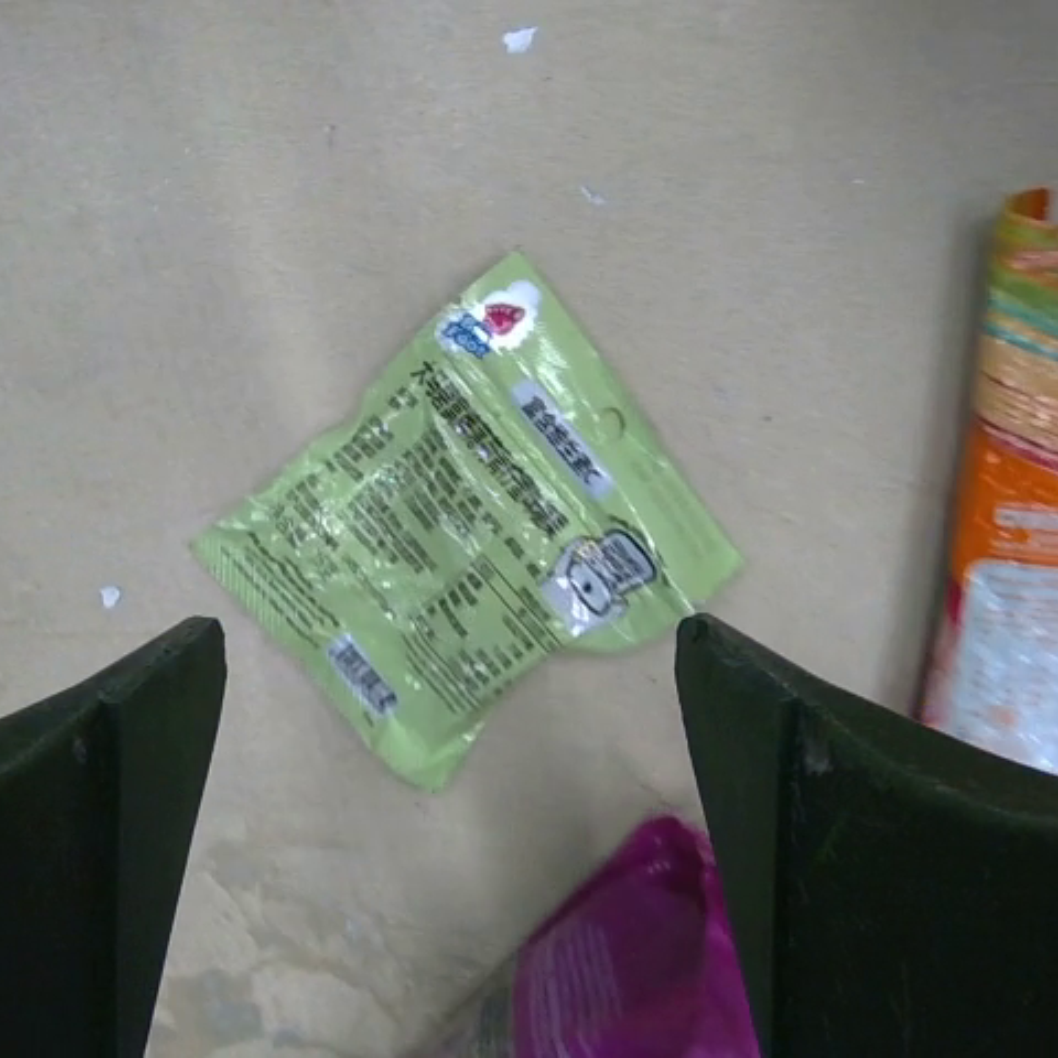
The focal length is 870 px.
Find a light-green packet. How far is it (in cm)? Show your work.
Position in the image: (474, 519)
Edges: (317, 679), (633, 404)
Size in pixels = sqrt((633 - 317)^2 + (679 - 404)^2) = 419 px
Real size ≈ 10.1 cm
Distance from the camera = focal length * real size / size in pixels = 870 * 10.1 / 419 = 21.0 cm
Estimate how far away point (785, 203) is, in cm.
19.4
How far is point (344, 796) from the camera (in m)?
0.229
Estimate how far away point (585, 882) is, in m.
0.229
